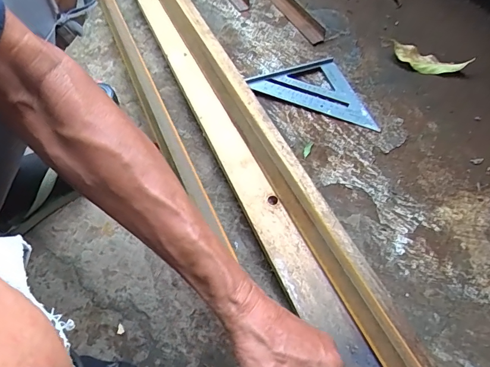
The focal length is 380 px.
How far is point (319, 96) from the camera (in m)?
0.657
